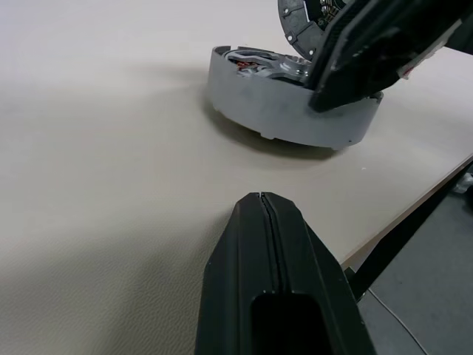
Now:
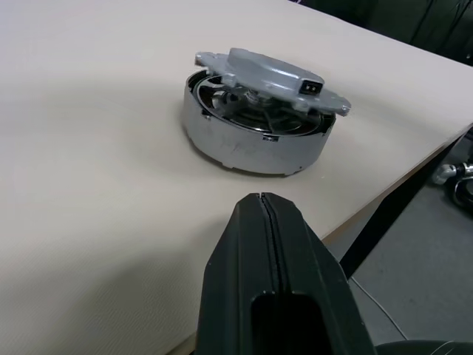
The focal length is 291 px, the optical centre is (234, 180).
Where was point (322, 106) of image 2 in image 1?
moved
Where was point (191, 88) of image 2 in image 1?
moved
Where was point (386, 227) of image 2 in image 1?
[409, 237]
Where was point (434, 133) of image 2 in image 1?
out of view
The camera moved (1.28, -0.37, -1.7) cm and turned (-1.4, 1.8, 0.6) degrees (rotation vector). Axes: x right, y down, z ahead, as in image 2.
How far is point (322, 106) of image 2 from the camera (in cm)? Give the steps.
Same point in image 1: it moved, so can't triangulate
Depth ≈ 14.5 cm
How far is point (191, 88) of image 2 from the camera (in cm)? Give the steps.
Same point in image 1: it moved, so can't triangulate
Depth ≈ 15.3 cm
